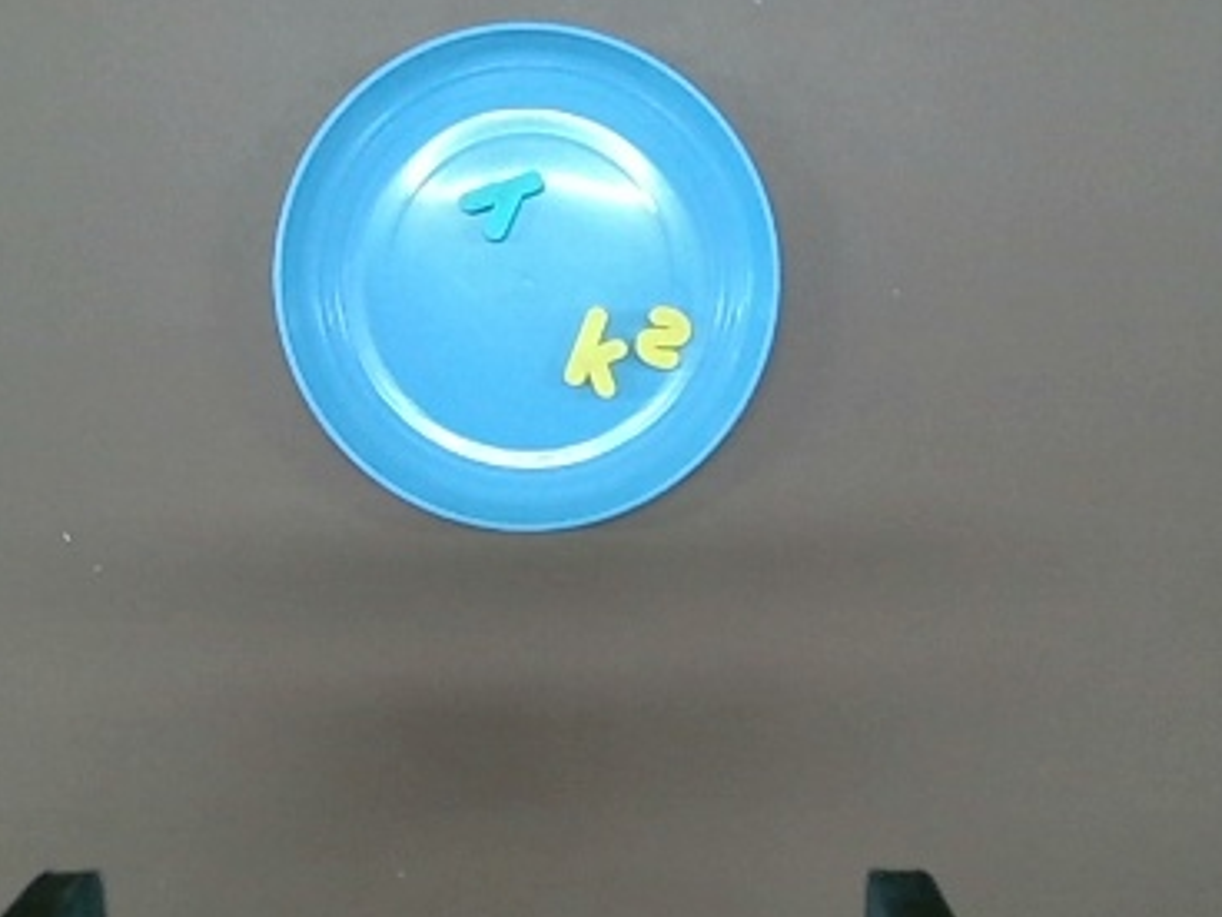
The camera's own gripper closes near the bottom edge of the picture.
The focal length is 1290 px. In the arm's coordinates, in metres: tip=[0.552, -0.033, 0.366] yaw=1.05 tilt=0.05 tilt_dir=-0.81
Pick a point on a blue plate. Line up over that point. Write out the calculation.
Blue plate: pixel (529, 274)
Where the gripper would land: (559, 444)
Gap right in the image: about -0.011 m
Gap up in the image: about 0.070 m
Image right, in the arm's axes = (cos(yaw), sin(yaw)) = (cos(1.05), sin(1.05)) = (0.498, 0.867)
Image up, in the arm's axes = (-sin(yaw), cos(yaw)) = (-0.867, 0.498)
Move = gap right * image right + gap up * image up = -0.011 * (0.498, 0.867) + 0.070 * (-0.867, 0.498) = (-0.066, 0.025) m
Target = tip + move = (0.552, -0.033) + (-0.066, 0.025) = (0.486, -0.008) m
Distance to move = sqrt((-0.066)^2 + 0.025^2) = 0.071 m
Lined up already (within 0.02 m)? 0.071 >= 0.02, so no
